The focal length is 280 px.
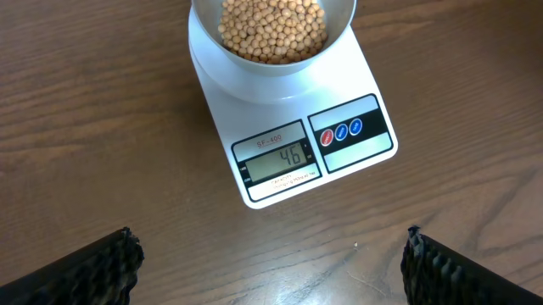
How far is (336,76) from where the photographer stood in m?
0.26

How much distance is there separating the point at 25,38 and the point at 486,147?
0.48m

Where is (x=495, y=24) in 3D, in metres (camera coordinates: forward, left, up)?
(0.305, -0.248, 0.145)

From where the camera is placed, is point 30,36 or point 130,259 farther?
point 30,36

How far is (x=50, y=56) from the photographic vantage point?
0.26 metres

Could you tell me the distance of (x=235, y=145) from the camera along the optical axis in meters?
0.24

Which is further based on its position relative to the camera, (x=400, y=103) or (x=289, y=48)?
(x=400, y=103)

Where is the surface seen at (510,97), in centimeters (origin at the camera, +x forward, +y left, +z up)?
(29.3, -25.4, 6.0)

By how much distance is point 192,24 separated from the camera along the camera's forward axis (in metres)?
0.23

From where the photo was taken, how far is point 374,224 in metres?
0.27

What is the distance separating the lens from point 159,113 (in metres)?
0.26

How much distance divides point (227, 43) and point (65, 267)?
197 millimetres

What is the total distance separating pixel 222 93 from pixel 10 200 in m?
0.21

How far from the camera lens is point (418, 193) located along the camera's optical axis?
27.2 cm

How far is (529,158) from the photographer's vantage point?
284mm

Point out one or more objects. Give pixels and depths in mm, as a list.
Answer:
- grey display (276,159): 248 mm

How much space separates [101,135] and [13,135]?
0.08 m
